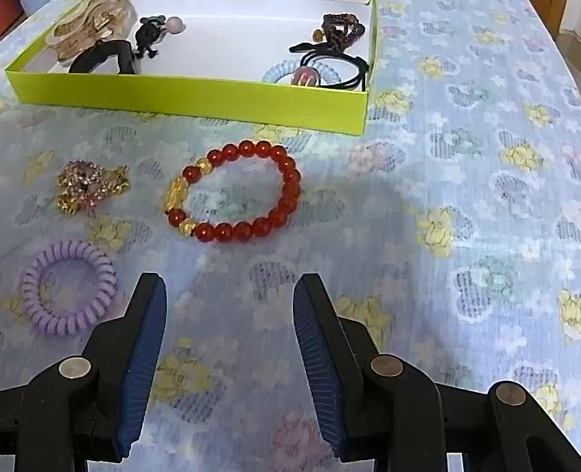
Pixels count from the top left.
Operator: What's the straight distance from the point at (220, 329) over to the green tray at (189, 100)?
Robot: 14.7 centimeters
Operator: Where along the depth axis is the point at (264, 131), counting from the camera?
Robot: 25.5 centimeters
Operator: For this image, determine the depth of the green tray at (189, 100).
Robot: 25.2 centimeters
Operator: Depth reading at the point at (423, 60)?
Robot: 30.1 centimeters
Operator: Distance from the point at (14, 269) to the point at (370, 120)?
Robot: 23.1 centimeters
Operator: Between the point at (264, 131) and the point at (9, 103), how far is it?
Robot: 22.5 centimeters
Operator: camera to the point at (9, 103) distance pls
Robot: 28.6 centimeters
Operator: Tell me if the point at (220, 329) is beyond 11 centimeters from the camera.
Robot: yes
